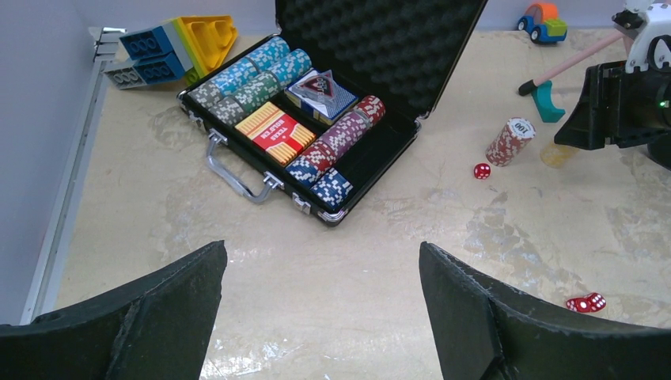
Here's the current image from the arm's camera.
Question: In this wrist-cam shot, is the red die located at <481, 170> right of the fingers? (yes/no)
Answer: Yes

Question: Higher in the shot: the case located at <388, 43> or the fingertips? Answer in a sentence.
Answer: In the shot, the case located at <388, 43> appears higher than the fingertips.

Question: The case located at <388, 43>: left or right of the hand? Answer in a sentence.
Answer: To line up with the case located at <388, 43>, the gripper must shift right.

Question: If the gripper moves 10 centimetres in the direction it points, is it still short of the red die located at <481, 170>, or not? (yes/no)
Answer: Yes

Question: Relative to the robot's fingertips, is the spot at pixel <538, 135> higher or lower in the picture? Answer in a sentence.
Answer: The spot at pixel <538, 135> is higher in the picture.

